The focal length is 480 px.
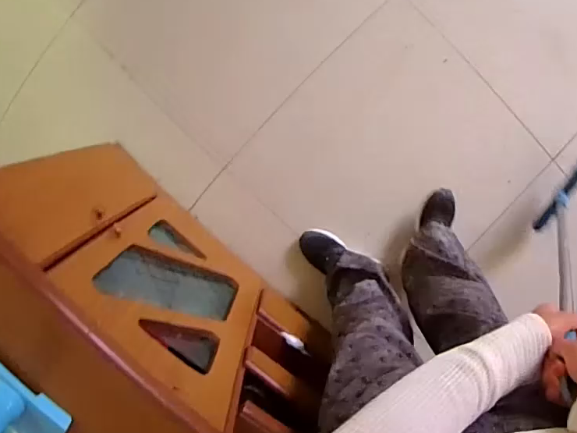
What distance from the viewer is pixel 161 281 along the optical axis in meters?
0.828

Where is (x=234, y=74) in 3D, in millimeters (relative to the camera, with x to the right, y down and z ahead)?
(-135, -323, 1076)

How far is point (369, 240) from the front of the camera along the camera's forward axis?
1.196m

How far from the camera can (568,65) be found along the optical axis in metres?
1.060

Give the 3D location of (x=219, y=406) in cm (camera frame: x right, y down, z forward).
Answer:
(-10.6, 25.6, 62.5)

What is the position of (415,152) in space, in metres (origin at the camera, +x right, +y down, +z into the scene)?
(0.304, -0.156, 1.128)

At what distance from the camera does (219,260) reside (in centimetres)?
104.9

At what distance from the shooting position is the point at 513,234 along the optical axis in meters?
1.140

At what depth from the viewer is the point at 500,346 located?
1.285 ft

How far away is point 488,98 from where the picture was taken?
3.554 ft

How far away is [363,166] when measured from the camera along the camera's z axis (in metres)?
1.139

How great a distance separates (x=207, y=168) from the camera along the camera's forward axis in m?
1.141
